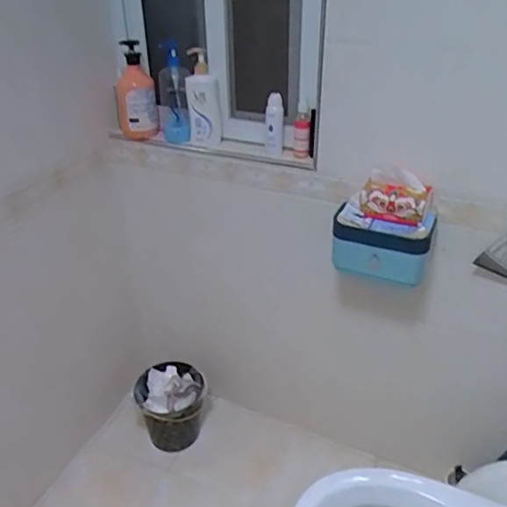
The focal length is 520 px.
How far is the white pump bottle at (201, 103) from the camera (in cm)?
139.2
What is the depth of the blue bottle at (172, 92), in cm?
143.2
